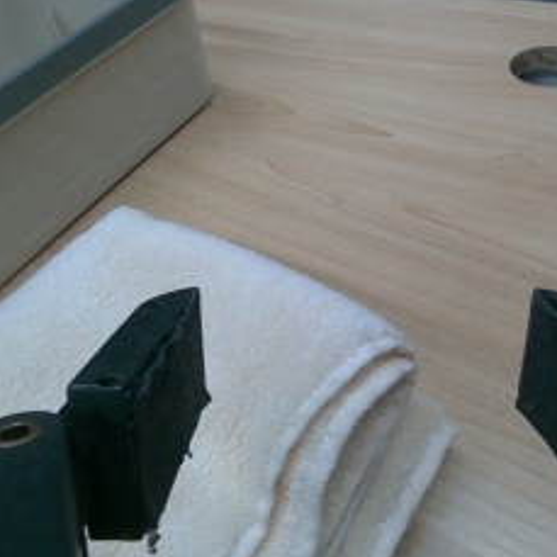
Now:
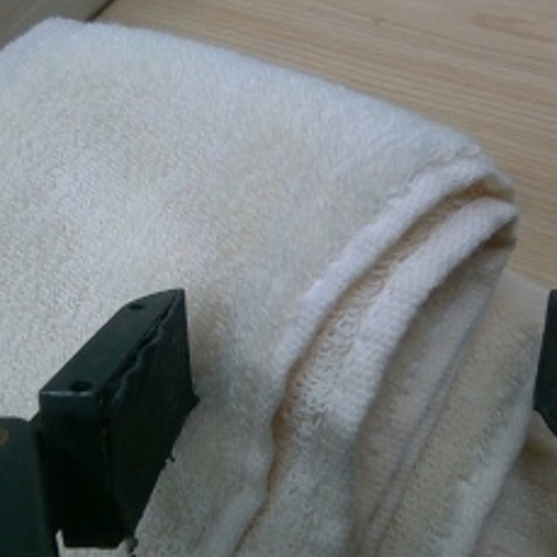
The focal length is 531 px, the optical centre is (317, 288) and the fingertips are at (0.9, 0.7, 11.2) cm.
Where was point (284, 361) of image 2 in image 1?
[286, 446]
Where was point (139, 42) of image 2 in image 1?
[193, 242]
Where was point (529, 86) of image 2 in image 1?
[440, 260]
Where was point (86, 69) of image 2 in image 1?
[157, 256]
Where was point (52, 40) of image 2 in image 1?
[132, 231]
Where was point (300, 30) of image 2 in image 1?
[286, 203]
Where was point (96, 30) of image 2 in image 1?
[163, 228]
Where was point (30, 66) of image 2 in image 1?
[118, 249]
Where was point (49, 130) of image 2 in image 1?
[130, 293]
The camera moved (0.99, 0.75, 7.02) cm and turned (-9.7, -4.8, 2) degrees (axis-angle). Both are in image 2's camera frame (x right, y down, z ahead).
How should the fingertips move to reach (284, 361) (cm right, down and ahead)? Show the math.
Match in image 1: (286, 446)
Lens distortion: small
Without the rotation = (286, 446) rotated by (9.7, 4.8, -2) degrees = (335, 352)
Parallax in x = 335 - 284 = 51 px
Pixels from centre = 335 - 317 = 18 px
Depth = (focal length * move right - pixels from centre * move ahead) / parallax = (531 * 0.99 - 18 * 7.02) / 51 = (525.69 - 126.36) / 51 = 399.33 / 51 = 7.8 cm
Right of the camera = (x - centre x) * depth / focal length = (284 - 317) * 7.8 / 531 = -0.5 cm
Down from the camera = (y - centre y) * depth / focal length = (361 - 288) * 7.8 / 531 = 1.1 cm
Offset = (right, down, depth) - fingertips = (-0.5, 1.1, 7.8) - (0.9, 0.7, 11.2) = (-1.4, 0.4, -3.4) cm
Is that point where the fingertips would close? maybe
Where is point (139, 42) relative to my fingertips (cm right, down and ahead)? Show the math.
Match in image 1: (193, 242)
Lens distortion: small
Without the rotation = (193, 242) rotated by (9.7, 4.8, -2) degrees = (233, 154)
Parallax in y = 154 - 42 = 112 px
Pixels from centre = 154 - 288 = -134 px
Depth = (focal length * move down - pixels from centre * move ahead) / parallax = (531 * 0.75 - (-134) * 7.02) / 112 = (398.25 - (-940.68)) / 112 = 1338.93 / 112 = 12.0 cm
Right of the camera = (x - centre x) * depth / focal length = (139 - 317) * 12.0 / 531 = -4.0 cm
Down from the camera = (y - centre y) * depth / focal length = (42 - 288) * 12.0 / 531 = -5.6 cm
Offset = (right, down, depth) - fingertips = (-4.0, -5.6, 12.0) - (0.9, 0.7, 11.2) = (-4.9, -6.3, 0.8) cm
Is that point where the fingertips would close? no
